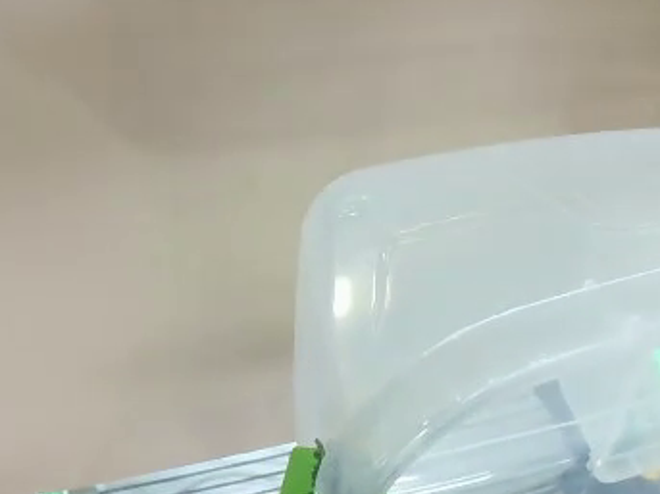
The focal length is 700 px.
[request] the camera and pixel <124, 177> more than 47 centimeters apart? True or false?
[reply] false
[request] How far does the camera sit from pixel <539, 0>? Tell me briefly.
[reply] From the viewpoint of this photo, pixel <539, 0> is 32.9 centimeters away.
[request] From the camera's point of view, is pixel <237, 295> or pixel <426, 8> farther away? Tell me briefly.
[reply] Comparing pixel <426, 8> with pixel <237, 295>, the object at greater depth is pixel <237, 295>.
